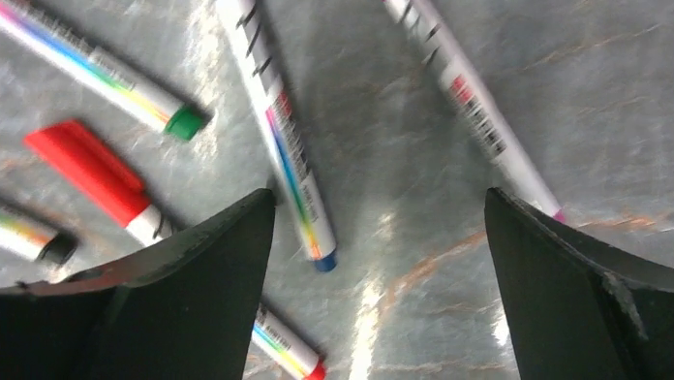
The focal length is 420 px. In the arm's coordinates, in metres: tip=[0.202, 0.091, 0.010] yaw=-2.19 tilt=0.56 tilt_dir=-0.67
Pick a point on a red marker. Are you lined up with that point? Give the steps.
Red marker: pixel (65, 144)
Spot straight below the gripper: (380, 192)
Gap right in the picture ≈ -0.104 m
Gap up in the picture ≈ 0.023 m
Picture right, in the arm's axes = (cos(yaw), sin(yaw)) = (cos(-2.19), sin(-2.19)) = (-0.580, -0.814)
Picture up, in the arm's axes = (-sin(yaw), cos(yaw)) = (0.814, -0.580)
Move = gap right × picture right + gap up × picture up = -0.104 × (-0.580, -0.814) + 0.023 × (0.814, -0.580) = (0.079, 0.071) m
New position = tip + move = (0.202, 0.091) + (0.079, 0.071) = (0.281, 0.162) m
Distance to move = √(0.079² + 0.071²) = 0.106 m
Lined up (within 0.02 m)? 0.106 ≥ 0.02, so no
